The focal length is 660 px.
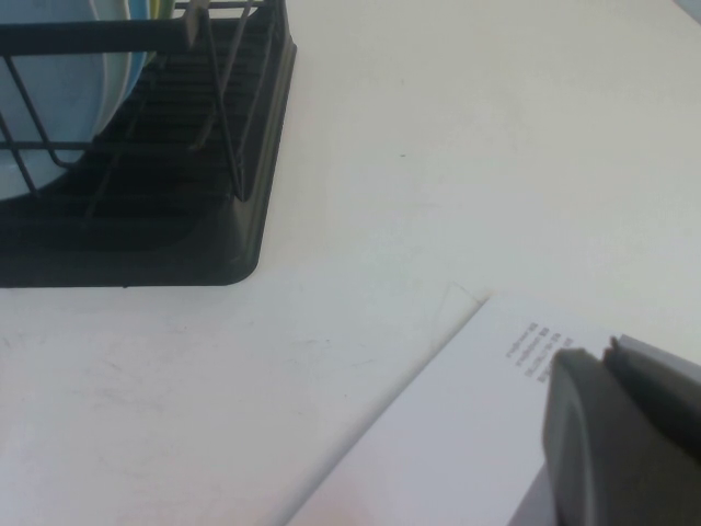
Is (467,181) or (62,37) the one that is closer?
(62,37)

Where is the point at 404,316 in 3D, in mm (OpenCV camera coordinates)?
(29, 21, 307)

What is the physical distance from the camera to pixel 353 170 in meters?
0.40

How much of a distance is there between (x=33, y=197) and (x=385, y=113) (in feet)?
0.76

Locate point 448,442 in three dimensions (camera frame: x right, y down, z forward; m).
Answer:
(0.040, 0.064, 0.247)

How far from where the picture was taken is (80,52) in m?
0.26

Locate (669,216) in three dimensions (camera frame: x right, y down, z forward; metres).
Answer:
(0.178, -0.029, 0.362)

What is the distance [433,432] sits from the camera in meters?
0.25

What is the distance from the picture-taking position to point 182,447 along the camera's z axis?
10.01 inches

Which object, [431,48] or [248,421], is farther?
[431,48]

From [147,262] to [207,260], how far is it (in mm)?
29

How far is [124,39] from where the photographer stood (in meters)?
0.26

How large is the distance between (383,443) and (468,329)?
0.07m

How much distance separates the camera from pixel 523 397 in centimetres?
26.6

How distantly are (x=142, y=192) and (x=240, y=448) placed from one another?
0.15m

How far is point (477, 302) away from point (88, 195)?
197 mm

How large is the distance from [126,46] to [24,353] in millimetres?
142

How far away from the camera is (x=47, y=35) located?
0.857 ft

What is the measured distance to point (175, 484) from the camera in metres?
0.24

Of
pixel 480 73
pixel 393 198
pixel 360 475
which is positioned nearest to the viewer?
pixel 360 475

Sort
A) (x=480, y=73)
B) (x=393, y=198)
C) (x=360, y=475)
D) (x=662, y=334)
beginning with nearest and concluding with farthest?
(x=360, y=475) → (x=662, y=334) → (x=393, y=198) → (x=480, y=73)

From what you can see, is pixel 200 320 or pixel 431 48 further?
pixel 431 48

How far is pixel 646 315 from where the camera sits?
30.6 cm
